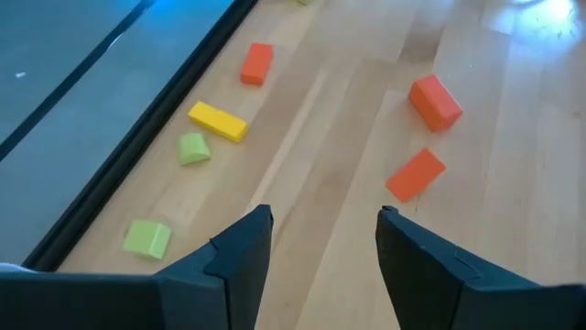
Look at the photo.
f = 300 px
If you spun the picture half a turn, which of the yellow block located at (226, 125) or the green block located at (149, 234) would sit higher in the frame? the green block
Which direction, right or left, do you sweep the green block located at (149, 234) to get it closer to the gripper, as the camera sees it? right
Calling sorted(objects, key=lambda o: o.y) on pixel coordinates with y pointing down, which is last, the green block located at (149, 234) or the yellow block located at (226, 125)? the green block
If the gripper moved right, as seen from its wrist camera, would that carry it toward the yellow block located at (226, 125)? no
